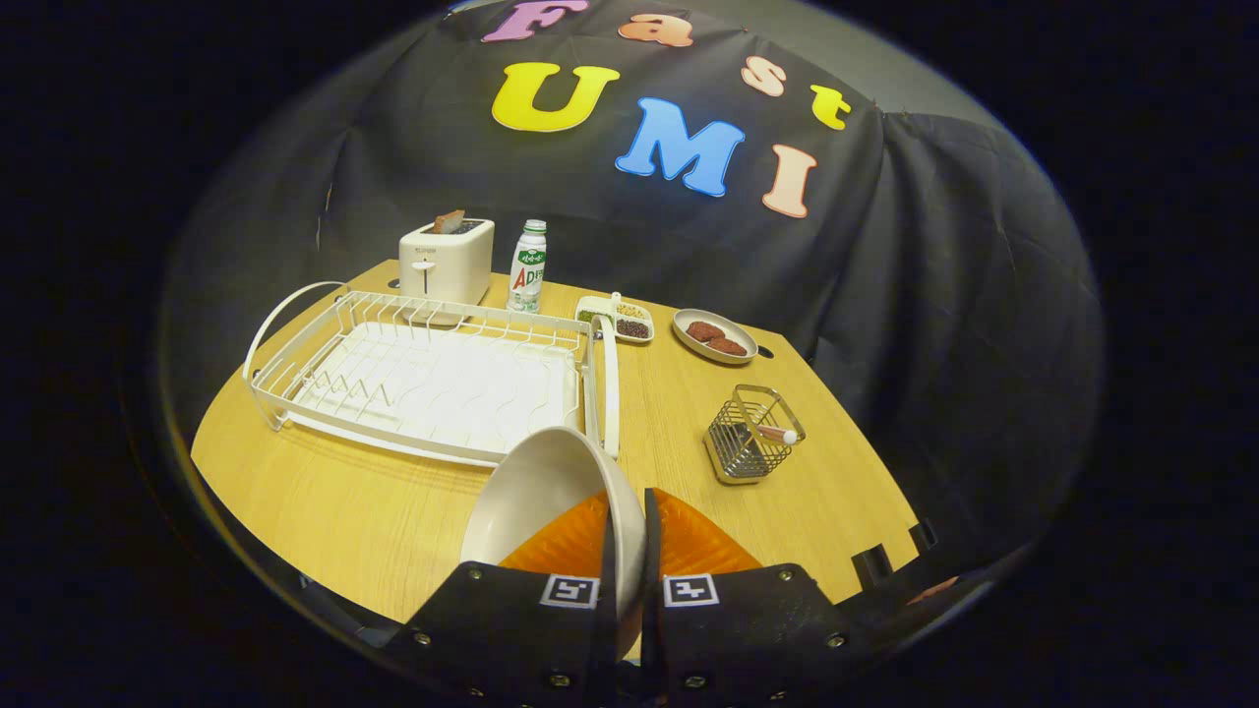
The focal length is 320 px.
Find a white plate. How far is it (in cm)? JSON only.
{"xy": [689, 316], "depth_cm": 75.0}
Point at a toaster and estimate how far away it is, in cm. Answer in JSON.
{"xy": [444, 259], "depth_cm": 37.6}
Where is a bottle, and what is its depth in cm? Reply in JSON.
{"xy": [531, 247], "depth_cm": 45.6}
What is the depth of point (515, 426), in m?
0.327
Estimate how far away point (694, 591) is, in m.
0.061
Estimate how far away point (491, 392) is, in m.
0.357
